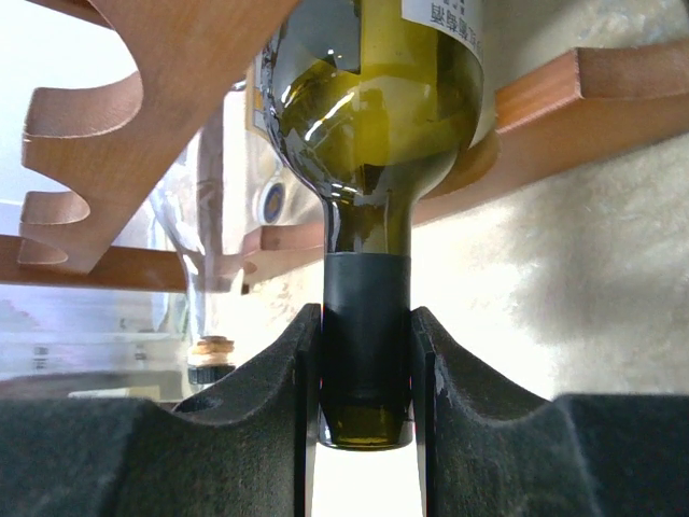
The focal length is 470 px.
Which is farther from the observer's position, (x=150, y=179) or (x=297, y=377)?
(x=150, y=179)

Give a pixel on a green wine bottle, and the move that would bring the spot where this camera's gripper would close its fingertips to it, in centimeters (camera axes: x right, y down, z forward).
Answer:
(376, 97), offset (0.1, -5.8, -3.2)

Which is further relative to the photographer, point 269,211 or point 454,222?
point 269,211

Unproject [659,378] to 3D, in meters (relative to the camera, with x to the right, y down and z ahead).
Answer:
(0.091, 0.035, 0.128)

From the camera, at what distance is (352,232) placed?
5.06 inches

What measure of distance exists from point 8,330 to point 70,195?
0.965 feet

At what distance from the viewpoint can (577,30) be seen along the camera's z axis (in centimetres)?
15.9

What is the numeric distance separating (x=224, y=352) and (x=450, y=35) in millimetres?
231

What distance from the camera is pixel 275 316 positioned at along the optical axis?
34.2 cm

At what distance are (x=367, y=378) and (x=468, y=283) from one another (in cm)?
8.4

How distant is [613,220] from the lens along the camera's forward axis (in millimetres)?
143

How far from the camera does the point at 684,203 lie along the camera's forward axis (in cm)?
12.7

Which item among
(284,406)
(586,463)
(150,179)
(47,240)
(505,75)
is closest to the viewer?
(586,463)

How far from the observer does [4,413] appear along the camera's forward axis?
3.5 centimetres

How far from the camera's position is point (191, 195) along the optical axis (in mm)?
308

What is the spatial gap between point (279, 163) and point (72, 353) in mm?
283

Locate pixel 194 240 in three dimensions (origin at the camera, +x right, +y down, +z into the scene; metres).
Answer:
(-0.094, -0.011, 0.301)

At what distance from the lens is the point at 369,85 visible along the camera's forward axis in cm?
11.7

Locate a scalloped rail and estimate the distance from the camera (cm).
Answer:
(80,119), 12.9 cm
